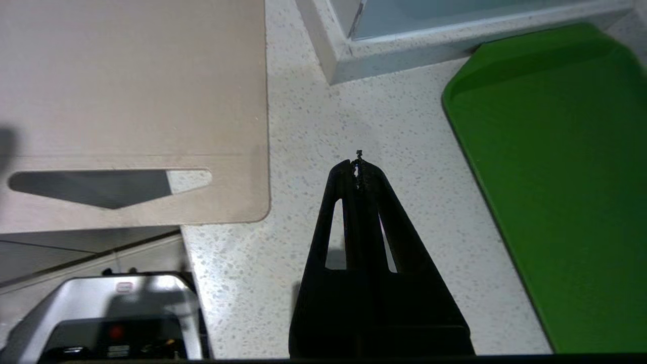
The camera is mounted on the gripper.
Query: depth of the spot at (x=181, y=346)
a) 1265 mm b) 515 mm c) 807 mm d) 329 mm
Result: c
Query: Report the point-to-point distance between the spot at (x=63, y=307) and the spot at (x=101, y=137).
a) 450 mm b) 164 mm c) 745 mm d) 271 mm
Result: c
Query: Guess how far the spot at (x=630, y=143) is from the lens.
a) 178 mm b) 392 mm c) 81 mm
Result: b
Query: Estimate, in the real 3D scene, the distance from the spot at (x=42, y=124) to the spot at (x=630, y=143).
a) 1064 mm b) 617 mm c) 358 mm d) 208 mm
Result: b
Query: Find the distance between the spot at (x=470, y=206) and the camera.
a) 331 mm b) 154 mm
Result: a
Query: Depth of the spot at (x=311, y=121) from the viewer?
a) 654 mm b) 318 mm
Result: b
